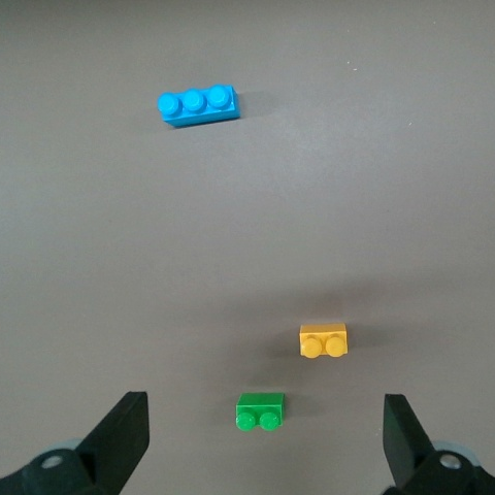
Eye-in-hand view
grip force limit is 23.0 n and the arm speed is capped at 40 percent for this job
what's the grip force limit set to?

23.0 n

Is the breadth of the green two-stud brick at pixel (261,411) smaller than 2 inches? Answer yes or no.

no

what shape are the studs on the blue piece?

short round cylinders

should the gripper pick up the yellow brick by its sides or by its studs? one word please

sides

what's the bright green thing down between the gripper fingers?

it's a small plastic toy building brick.

